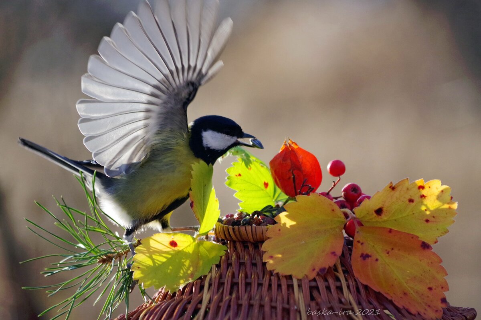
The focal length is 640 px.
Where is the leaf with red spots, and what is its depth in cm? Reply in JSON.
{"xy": [411, 209], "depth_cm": 29.5}
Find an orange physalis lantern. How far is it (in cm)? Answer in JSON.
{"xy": [296, 170], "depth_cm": 32.9}
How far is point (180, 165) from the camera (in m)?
0.404
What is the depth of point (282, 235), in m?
0.286
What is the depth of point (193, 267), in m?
0.294
